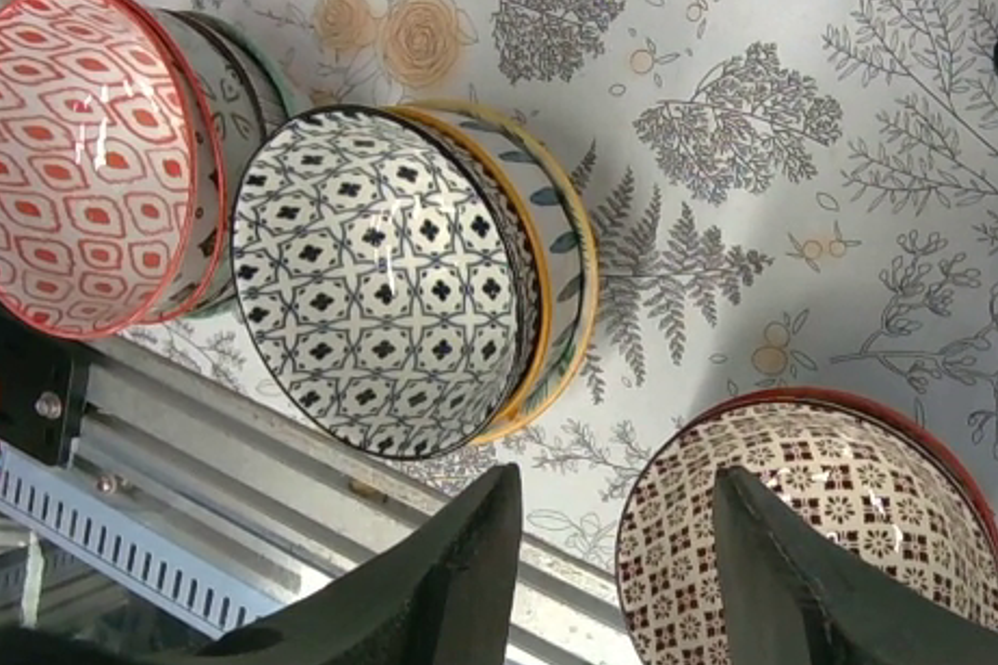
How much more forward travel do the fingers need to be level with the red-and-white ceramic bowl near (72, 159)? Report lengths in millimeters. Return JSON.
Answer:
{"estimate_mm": 194}
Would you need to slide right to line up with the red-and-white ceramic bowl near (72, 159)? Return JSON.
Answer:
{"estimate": false}
